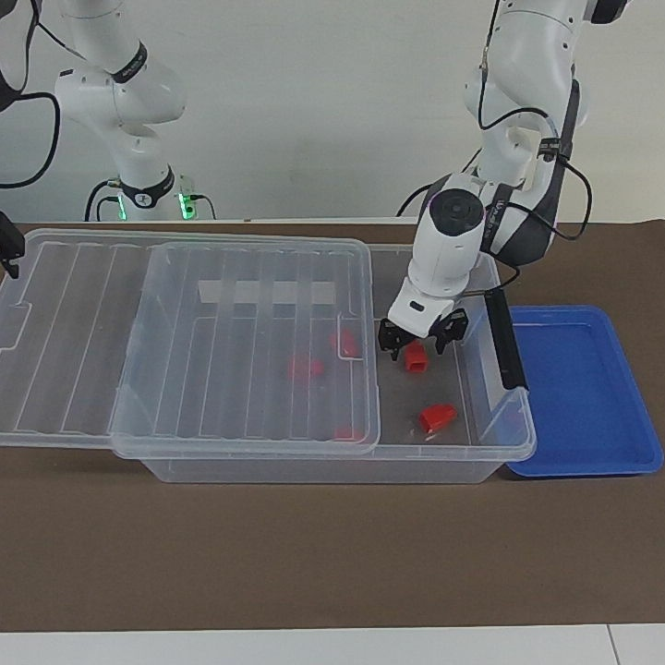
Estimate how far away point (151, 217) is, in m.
1.325
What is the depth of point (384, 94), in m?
1.685
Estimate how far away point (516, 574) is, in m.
0.830
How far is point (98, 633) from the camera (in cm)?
77.6
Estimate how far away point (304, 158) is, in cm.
185.4
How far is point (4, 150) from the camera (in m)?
1.770
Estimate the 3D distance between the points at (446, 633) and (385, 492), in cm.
21.1
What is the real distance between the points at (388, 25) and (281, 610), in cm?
143.1
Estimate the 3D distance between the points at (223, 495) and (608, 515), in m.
0.600
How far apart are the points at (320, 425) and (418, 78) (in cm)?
126.8
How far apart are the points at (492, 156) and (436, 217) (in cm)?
61.3
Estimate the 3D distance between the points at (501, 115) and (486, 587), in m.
0.711
